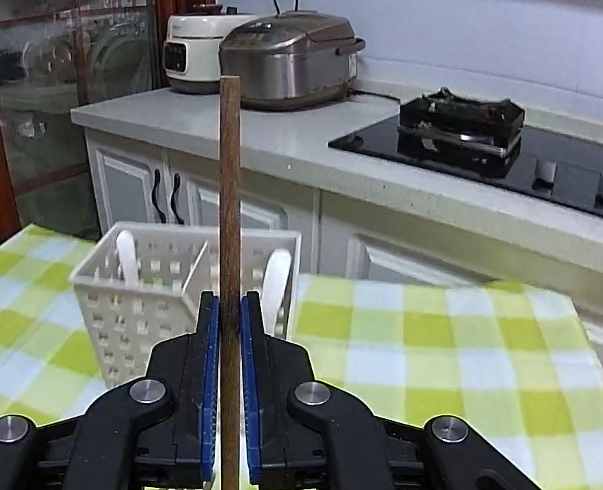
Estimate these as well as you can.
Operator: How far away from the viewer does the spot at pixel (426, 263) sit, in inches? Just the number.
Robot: 24.7
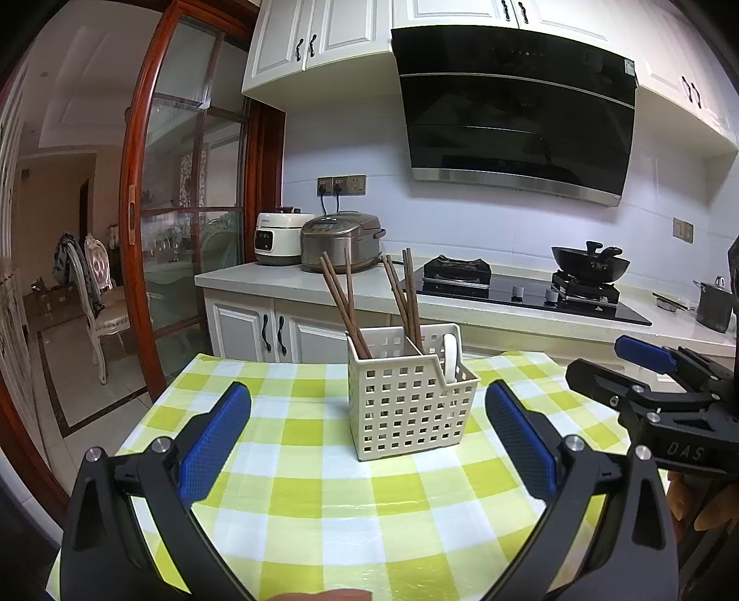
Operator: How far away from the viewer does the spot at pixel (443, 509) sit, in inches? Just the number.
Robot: 9.5
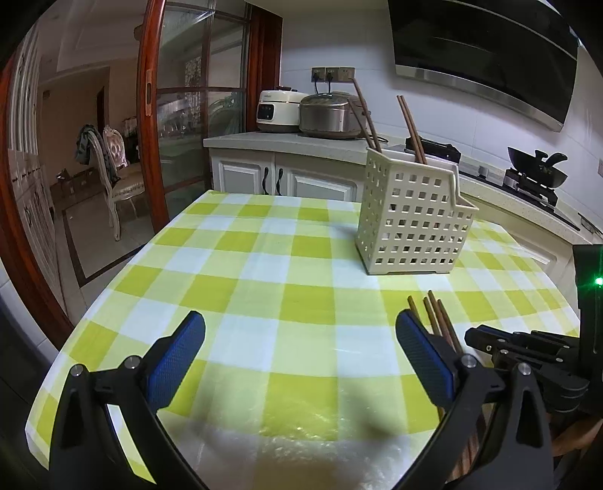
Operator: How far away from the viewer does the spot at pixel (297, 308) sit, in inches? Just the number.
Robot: 9.4
